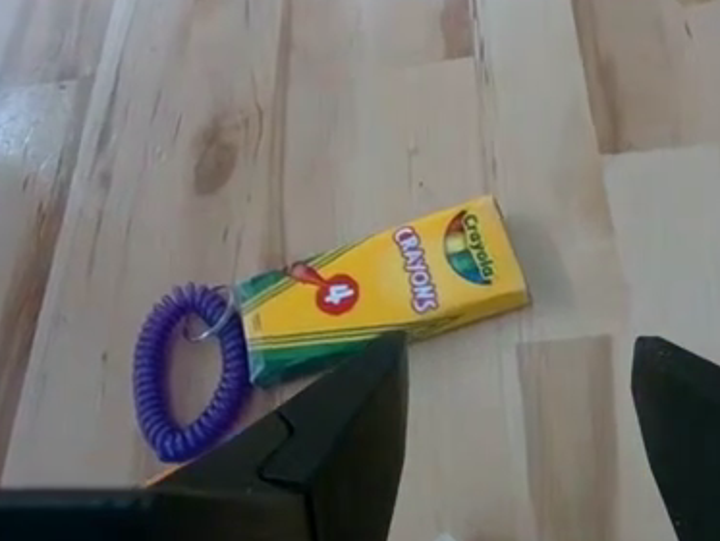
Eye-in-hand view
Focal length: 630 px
<question>I want to know how far the point at (x=460, y=366) is from the camera. Give it in centimeters. A rough figure will do.</question>
<answer>21 centimetres</answer>
<question>Which is the closer of the two, the point at (x=166, y=321) or the point at (x=205, y=113)?</question>
<answer>the point at (x=166, y=321)</answer>
<question>Depth-wise, which is further back, the point at (x=163, y=460) or the point at (x=161, y=8)?</question>
<answer>the point at (x=161, y=8)</answer>
<question>Tell me the distance between the camera and the point at (x=583, y=455). Give it in centimeters. A rough figure will do.</question>
<answer>19 centimetres</answer>
<question>What depth does the camera see the point at (x=317, y=263) at? Give it in centimeters. A rough figure will do.</question>
<answer>23 centimetres</answer>
<question>Using depth, how far is the point at (x=163, y=460) from the point at (x=317, y=263)? Give it in centimeters. A rough figure will do.</question>
<answer>8 centimetres</answer>
